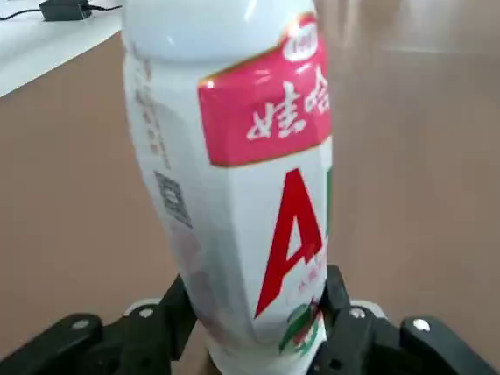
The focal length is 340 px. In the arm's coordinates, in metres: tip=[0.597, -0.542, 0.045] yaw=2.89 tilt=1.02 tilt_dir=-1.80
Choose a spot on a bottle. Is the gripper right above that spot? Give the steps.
Bottle: at (228, 101)
Spot straight below the gripper: (269, 327)
Error right in the picture ≈ 0.003 m
Error up in the picture ≈ -0.031 m (as if seen from straight overhead; perspective puts the point's pixel above the landing spot)
Picture right, in the arm's axes = (cos(yaw), sin(yaw)) = (cos(2.89), sin(2.89)) = (-0.969, 0.249)
Picture up, in the arm's axes = (-sin(yaw), cos(yaw)) = (-0.249, -0.969)
Move = error right * picture right + error up * picture up = 0.003 * (-0.969, 0.249) + (-0.031) * (-0.249, -0.969) = (0.005, 0.031) m
New position = tip + move = (0.597, -0.542) + (0.005, 0.031) = (0.602, -0.511) m
Length of the move = sqrt(0.005^2 + 0.031^2) = 0.031 m
Lined up (within 0.02 m)? 0.031 >= 0.02, so no
